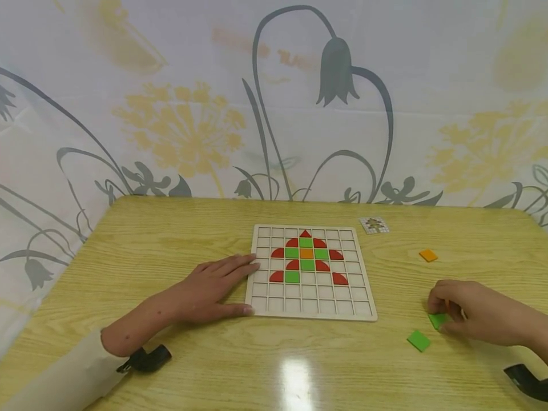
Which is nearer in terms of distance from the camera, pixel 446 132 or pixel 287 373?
pixel 287 373

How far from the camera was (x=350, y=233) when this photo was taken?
1.992 ft

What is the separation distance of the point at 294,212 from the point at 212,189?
8.24 inches

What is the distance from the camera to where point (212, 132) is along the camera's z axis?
53.1 centimetres

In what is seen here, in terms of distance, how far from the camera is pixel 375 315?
1.535 feet

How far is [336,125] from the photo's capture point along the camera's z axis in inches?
19.78

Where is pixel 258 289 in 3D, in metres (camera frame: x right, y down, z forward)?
(-0.029, 0.169, 0.501)

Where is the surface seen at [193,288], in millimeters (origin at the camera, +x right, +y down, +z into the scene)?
(-125, 143, 425)

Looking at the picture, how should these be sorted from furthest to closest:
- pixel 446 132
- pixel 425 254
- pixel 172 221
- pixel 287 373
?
1. pixel 172 221
2. pixel 425 254
3. pixel 446 132
4. pixel 287 373

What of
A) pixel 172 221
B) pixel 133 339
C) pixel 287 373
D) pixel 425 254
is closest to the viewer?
pixel 133 339

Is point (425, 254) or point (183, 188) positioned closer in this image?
point (425, 254)

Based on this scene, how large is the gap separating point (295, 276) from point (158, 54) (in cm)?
46.9

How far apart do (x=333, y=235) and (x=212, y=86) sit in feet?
1.301

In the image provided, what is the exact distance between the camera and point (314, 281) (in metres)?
0.516

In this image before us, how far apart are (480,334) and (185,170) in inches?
23.84

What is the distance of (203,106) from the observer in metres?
0.486

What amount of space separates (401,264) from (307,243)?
187 mm

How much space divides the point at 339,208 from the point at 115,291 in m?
0.514

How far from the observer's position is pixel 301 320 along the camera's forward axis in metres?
0.462

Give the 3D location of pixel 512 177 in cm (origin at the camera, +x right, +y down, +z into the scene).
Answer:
(49.6, -6.5, 59.5)

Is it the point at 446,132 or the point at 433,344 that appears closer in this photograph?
the point at 433,344

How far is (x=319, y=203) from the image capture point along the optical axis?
0.688 m

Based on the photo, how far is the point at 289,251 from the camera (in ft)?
1.844
